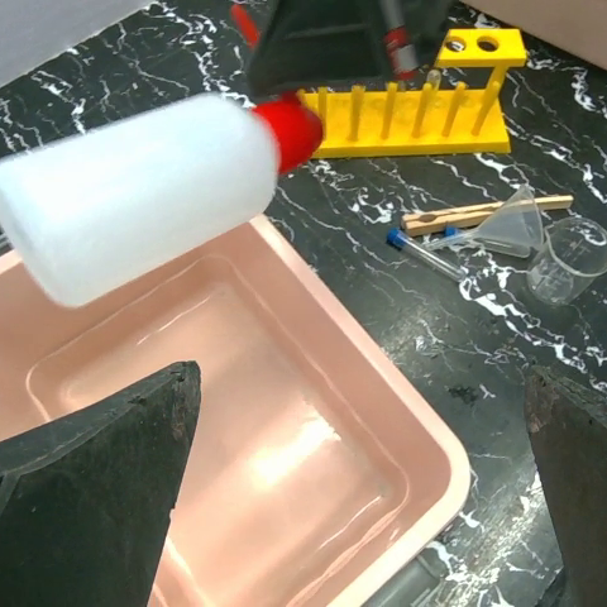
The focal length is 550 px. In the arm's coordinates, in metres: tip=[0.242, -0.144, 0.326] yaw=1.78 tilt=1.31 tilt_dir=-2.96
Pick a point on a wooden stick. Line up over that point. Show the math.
Wooden stick: pixel (428, 221)
Spot straight below the gripper: (327, 493)
Gap right in the image ≈ 0.090 m
Gap up in the image ≈ 0.250 m
Image right, in the arm's axes = (cos(yaw), sin(yaw)) = (cos(1.78), sin(1.78)) = (-0.208, 0.978)
Image up, in the arm's axes = (-sin(yaw), cos(yaw)) = (-0.978, -0.208)
Move = gap right · image right + gap up · image up = 0.090 · (-0.208, 0.978) + 0.250 · (-0.978, -0.208) = (-0.263, 0.036) m
Target = tip + move = (0.242, -0.144) + (-0.263, 0.036) = (-0.021, -0.108) m
Length of the move = √((-0.263)² + 0.036²) = 0.265 m
Already lined up (within 0.02 m)? 0.265 ≥ 0.02, so no
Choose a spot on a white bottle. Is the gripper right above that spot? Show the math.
White bottle: pixel (108, 201)
Spot straight below the gripper: (327, 493)
Gap right in the image ≈ -0.087 m
Gap up in the image ≈ 0.068 m
Image right, in the arm's axes = (cos(yaw), sin(yaw)) = (cos(1.78), sin(1.78)) = (-0.208, 0.978)
Image up, in the arm's axes = (-sin(yaw), cos(yaw)) = (-0.978, -0.208)
Move = gap right · image right + gap up · image up = -0.087 · (-0.208, 0.978) + 0.068 · (-0.978, -0.208) = (-0.048, -0.099) m
Target = tip + move = (0.242, -0.144) + (-0.048, -0.099) = (0.194, -0.243) m
Length of the move = √((-0.048)² + (-0.099)²) = 0.110 m
Lined up (within 0.02 m)? 0.110 ≥ 0.02, so no
